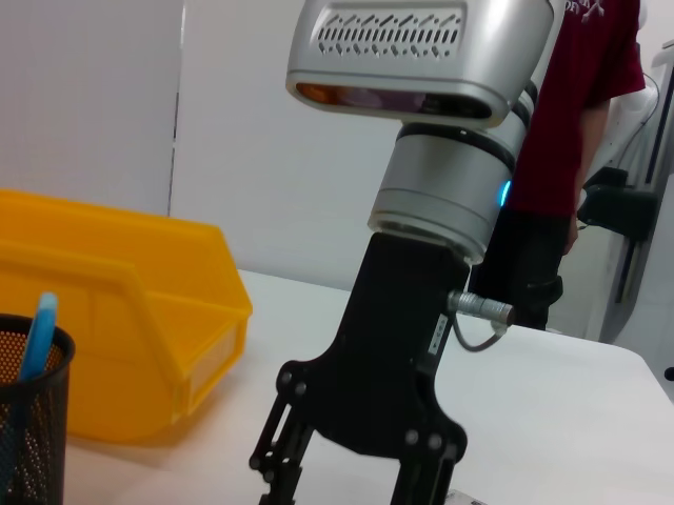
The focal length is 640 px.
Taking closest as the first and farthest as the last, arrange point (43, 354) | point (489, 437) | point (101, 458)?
point (43, 354), point (101, 458), point (489, 437)

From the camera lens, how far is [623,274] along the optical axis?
1.941 meters

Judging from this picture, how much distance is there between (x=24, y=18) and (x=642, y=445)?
0.614 meters

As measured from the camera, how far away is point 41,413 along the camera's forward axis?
10.10 inches

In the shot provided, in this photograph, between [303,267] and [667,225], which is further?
[667,225]

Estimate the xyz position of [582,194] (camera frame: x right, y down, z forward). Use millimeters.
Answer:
(747, -181, 1908)

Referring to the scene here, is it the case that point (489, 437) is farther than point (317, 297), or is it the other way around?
point (317, 297)

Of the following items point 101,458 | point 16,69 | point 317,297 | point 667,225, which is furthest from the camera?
point 667,225

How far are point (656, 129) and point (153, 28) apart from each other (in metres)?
1.586

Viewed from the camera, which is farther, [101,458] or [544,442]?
[544,442]

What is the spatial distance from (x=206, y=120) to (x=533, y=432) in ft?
1.779

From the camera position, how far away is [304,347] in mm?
599

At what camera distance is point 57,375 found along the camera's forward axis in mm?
259

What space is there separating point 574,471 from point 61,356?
1.140 feet

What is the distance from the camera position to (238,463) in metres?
0.401

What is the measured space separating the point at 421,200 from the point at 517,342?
0.485 meters

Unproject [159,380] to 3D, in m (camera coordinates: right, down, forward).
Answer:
(-0.098, 0.072, 0.372)

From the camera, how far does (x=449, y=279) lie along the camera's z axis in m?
0.263

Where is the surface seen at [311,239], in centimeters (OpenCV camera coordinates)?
(-2.4, -2.1, 82.5)

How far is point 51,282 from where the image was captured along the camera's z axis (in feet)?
1.202

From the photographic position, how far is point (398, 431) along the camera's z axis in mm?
252

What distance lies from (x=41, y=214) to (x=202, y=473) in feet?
0.798

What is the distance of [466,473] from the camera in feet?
1.399
